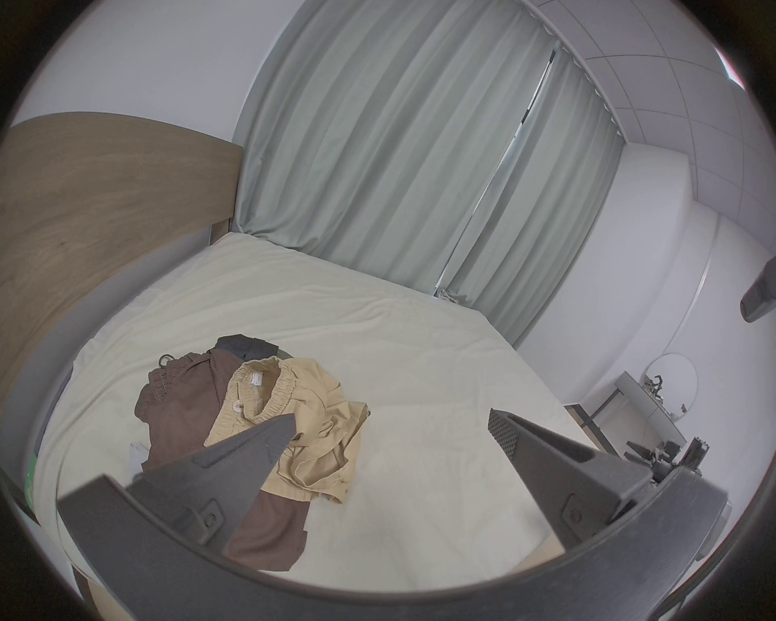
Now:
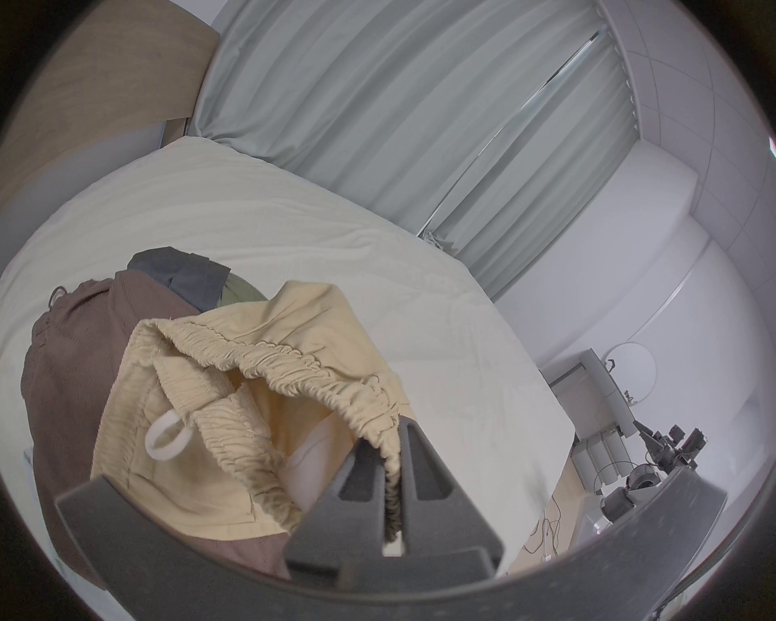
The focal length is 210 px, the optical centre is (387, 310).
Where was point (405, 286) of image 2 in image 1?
[411, 346]
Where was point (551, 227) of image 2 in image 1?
[561, 259]
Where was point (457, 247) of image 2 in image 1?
[471, 298]
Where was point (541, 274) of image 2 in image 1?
[562, 307]
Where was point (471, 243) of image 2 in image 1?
[484, 291]
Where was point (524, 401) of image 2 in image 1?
hidden
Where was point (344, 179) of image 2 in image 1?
[361, 257]
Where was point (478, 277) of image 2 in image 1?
[496, 323]
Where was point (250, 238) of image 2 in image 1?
[289, 322]
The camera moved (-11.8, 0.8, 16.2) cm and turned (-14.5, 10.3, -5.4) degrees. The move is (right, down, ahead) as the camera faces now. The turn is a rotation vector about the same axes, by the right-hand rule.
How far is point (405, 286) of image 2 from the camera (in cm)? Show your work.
Same point in image 1: (411, 346)
Lens distortion: small
Corrected for the turn = (411, 346) rotated by (14.5, -10.3, 5.4) degrees = (372, 293)
Disparity in x = 372 − 405 = -33 px
Pixels from centre = 372 − 387 = -15 px
Depth = (focal length × move right − pixels from centre × move ahead) ÷ disparity = (210 × (-11.8) − (-15) × 16.2) ÷ (-33) = (-2478 − (-243)) ÷ (-33) = -2235 ÷ (-33) = 67.7 cm
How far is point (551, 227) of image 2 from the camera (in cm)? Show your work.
Same point in image 1: (561, 259)
Lens distortion: too large to triangulate
Depth by eye ≈ 156.5 cm
